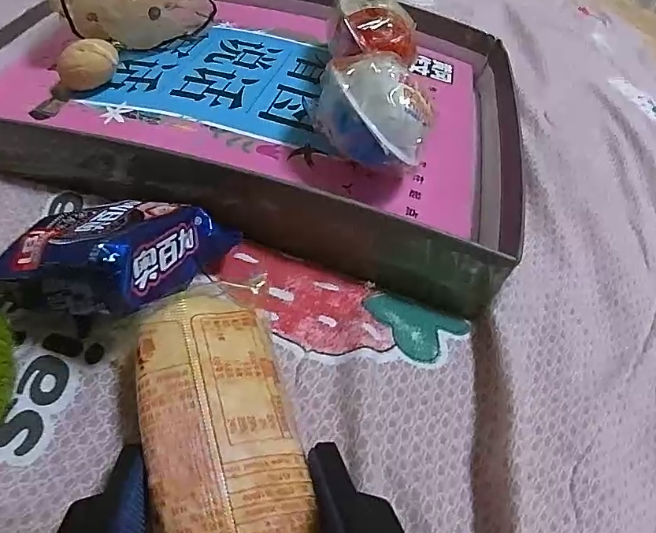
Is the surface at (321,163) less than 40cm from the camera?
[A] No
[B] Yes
B
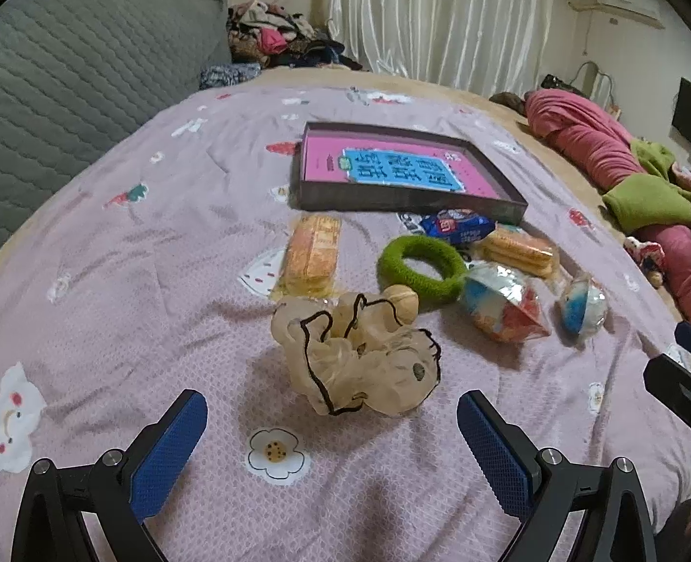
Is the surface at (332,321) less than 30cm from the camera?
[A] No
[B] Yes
B
